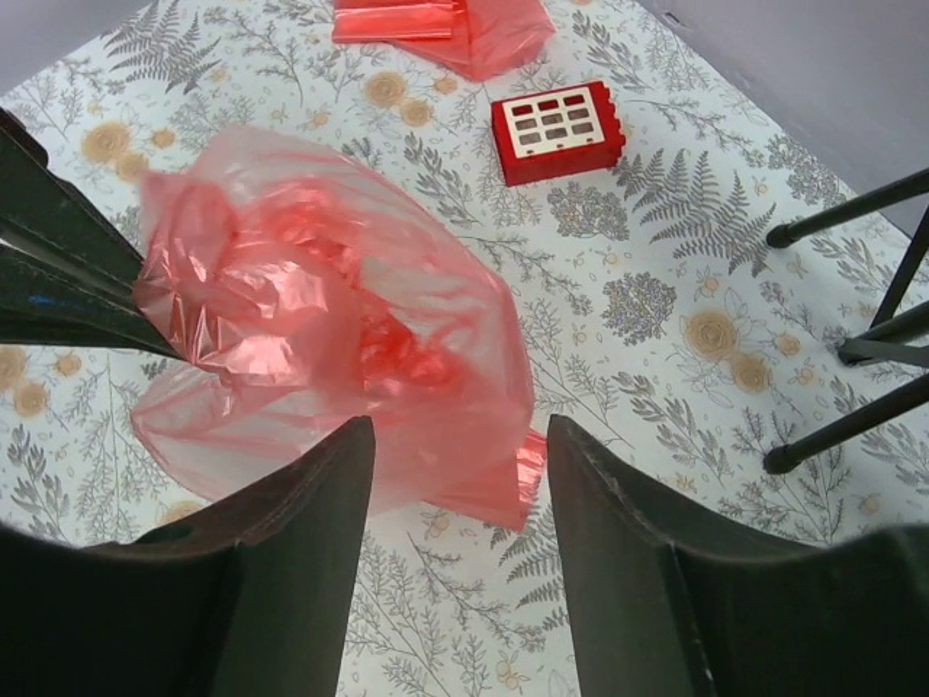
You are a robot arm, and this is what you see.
Width across the small red box at (562, 131), please. Answer in mm. Roughly is fine. I'd say 69 mm.
Which is the closer of the two, the red trash bag at (317, 301) or the small red box at (562, 131)? Pretty sure it's the red trash bag.
How long is the small red box at (562, 131) from one end to the other, in mm? Roughly is fine. 101 mm end to end.
What is the Euclidean distance between the small red box at (562, 131) and the red trash bag at (317, 301), in mm? Roughly is fine. About 370 mm apart.
